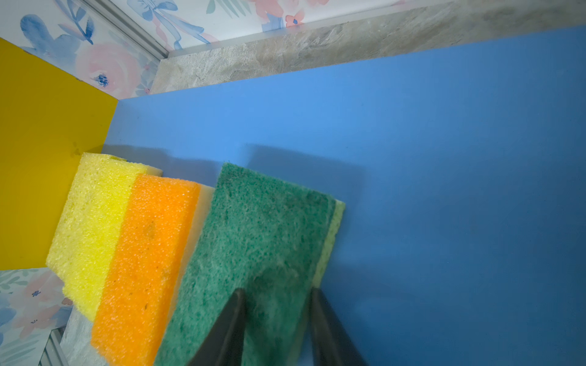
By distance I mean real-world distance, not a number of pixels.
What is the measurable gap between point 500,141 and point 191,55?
56.2 cm

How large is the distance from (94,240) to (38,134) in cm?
13.7

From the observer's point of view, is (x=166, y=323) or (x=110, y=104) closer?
(x=166, y=323)

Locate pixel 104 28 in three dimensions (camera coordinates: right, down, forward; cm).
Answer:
(-41.0, -34.7, 48.8)

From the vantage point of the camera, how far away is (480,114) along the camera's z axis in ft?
0.268

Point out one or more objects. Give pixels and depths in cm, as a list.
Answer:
- dark green sponge (259, 228): 9.6 cm

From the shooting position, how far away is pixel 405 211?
3.41 inches

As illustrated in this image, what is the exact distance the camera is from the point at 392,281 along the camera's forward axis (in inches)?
3.29

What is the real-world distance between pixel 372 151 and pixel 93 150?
312 millimetres

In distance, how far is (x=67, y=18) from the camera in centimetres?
43.7

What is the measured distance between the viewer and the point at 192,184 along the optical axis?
13.1 centimetres

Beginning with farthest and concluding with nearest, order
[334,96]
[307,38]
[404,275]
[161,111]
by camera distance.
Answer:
[307,38], [161,111], [334,96], [404,275]

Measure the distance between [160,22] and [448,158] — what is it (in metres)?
0.621

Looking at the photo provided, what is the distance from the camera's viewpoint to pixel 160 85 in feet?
1.713

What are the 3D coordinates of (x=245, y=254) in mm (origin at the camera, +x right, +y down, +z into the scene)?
(-15, 31, 97)

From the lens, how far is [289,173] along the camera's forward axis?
0.386ft

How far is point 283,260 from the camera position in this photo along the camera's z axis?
0.087 metres
